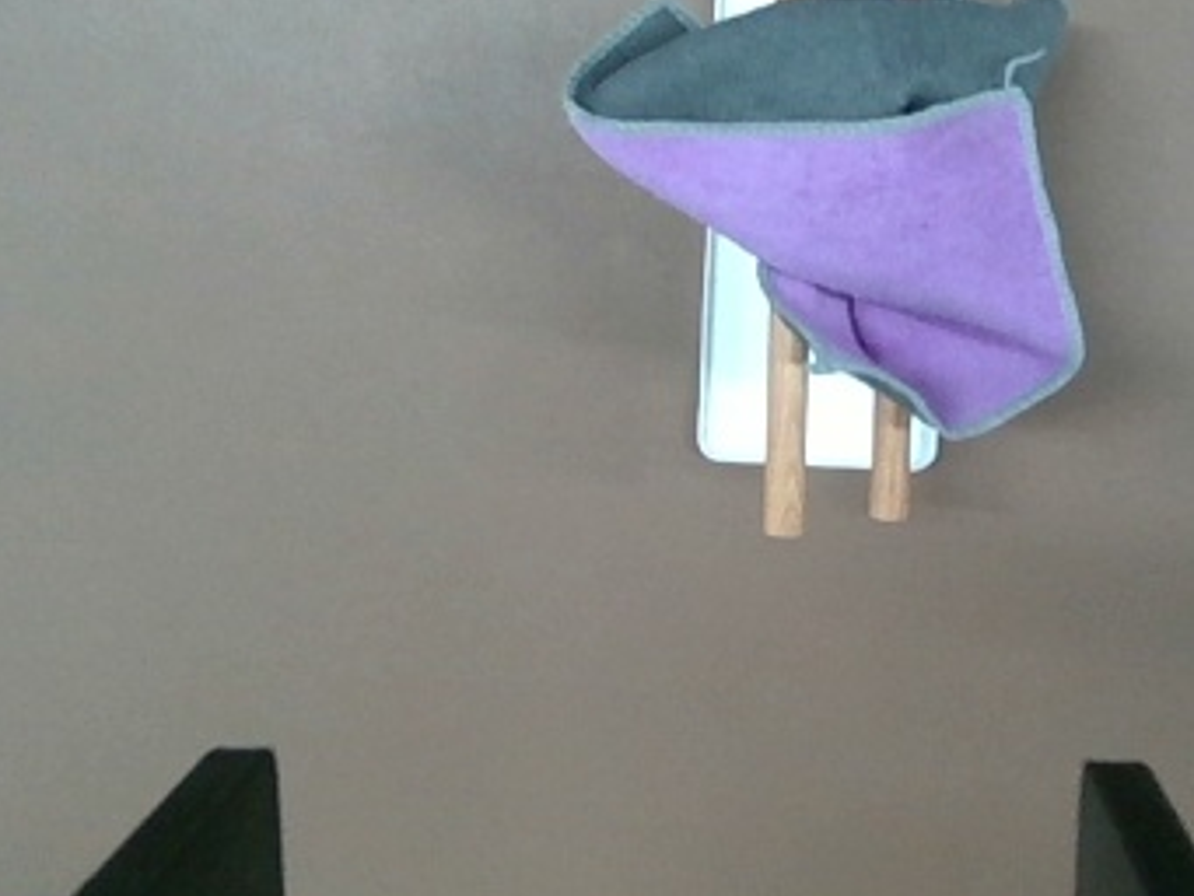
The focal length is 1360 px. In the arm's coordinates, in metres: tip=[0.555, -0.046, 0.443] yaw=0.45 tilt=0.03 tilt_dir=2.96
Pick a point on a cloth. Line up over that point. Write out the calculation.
Cloth: pixel (845, 134)
Going straight down, the gripper lands at: (761, 436)
Gap right in the image ≈ 0.030 m
Gap up in the image ≈ 0.103 m
Image right, in the arm's axes = (cos(yaw), sin(yaw)) = (cos(0.45), sin(0.45)) = (0.900, 0.435)
Image up, in the arm's axes = (-sin(yaw), cos(yaw)) = (-0.435, 0.900)
Move = gap right × image right + gap up × image up = 0.030 × (0.900, 0.435) + 0.103 × (-0.435, 0.900) = (-0.018, 0.106) m
Goal = tip + move = (0.555, -0.046) + (-0.018, 0.106) = (0.537, 0.060) m
Length of the move = √((-0.018)² + 0.106²) = 0.108 m
Lined up to begin with (within 0.02 m)? 0.108 ≥ 0.02, so no
